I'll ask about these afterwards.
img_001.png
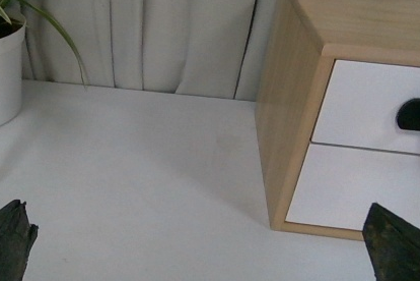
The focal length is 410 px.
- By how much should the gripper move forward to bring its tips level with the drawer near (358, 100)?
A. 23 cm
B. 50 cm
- A
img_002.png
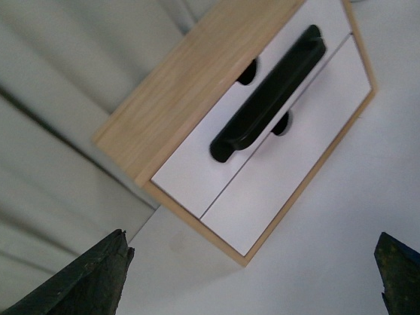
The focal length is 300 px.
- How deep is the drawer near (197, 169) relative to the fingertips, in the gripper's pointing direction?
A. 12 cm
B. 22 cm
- B
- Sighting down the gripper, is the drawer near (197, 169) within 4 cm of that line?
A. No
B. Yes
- A
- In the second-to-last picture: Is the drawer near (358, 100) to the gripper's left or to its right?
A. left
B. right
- B
